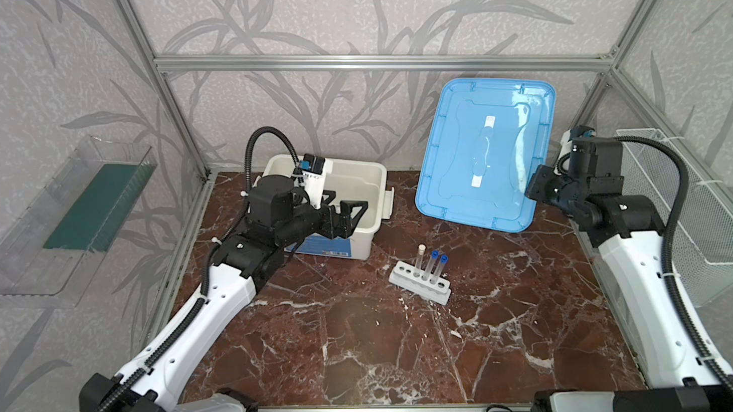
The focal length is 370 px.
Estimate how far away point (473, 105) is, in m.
0.853
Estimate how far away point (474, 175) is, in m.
0.814
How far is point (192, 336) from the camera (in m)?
0.449
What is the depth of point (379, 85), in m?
1.060
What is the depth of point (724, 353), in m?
0.702
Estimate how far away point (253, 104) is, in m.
1.096
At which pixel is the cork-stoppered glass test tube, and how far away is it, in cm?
(422, 248), 86.4 cm
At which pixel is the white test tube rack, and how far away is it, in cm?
(436, 288), 92.2 cm
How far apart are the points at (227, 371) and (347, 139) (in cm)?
73.7
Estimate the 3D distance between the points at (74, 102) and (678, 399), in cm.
105.1
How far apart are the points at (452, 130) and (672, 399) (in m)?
0.618
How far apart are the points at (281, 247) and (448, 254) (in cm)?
60.6
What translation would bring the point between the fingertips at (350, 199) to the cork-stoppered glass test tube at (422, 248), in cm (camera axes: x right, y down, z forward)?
16.6, 11.4, 12.0
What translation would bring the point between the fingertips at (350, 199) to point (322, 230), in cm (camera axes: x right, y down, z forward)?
-4.8, 5.7, -7.4
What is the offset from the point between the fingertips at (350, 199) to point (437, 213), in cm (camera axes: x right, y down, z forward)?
19.2, 3.1, 7.9
